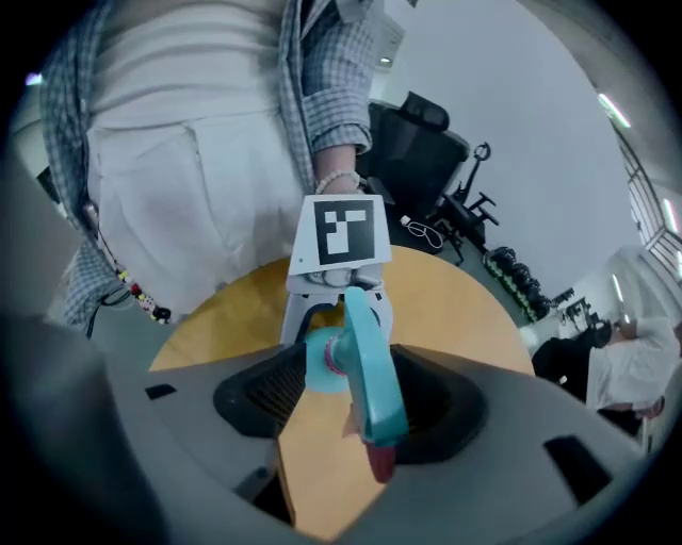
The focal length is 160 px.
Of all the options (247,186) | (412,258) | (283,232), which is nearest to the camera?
(247,186)

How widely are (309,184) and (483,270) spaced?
239.9 cm

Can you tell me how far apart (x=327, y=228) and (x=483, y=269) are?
2.438 metres

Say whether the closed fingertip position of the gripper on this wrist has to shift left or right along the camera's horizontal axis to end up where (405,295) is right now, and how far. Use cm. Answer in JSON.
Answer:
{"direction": "right", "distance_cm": 12.9}

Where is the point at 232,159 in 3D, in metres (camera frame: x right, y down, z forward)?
(-0.103, -0.099, 0.113)

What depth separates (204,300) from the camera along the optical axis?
20.2cm

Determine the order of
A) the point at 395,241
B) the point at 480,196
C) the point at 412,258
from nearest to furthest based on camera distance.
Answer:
1. the point at 412,258
2. the point at 395,241
3. the point at 480,196

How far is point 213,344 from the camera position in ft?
0.594

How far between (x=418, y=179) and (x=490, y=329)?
1.320 meters

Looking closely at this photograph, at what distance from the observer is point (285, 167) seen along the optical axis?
6.50 inches

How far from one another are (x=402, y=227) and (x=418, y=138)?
28.95 inches

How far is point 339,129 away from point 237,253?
0.202m

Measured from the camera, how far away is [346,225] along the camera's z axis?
0.116 m

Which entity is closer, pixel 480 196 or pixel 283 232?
pixel 283 232

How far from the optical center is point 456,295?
14.16 inches

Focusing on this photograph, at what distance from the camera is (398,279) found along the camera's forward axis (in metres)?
0.333

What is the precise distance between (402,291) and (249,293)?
28.3cm

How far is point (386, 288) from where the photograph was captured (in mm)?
311

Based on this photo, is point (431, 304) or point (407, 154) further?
point (407, 154)

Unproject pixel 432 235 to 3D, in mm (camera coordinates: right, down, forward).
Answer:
(591, -218, 1016)

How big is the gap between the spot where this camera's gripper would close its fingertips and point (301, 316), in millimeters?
59

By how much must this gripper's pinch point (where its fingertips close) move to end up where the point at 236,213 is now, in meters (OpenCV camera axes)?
(-0.113, -0.113, 0.046)

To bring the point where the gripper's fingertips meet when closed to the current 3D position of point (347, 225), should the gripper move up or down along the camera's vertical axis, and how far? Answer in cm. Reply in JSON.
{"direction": "up", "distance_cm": 8.4}

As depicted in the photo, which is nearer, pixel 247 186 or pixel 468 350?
pixel 247 186

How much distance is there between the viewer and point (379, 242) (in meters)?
0.128

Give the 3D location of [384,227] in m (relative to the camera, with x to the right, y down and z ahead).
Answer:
(0.031, -0.033, 0.127)

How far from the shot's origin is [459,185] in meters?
1.302
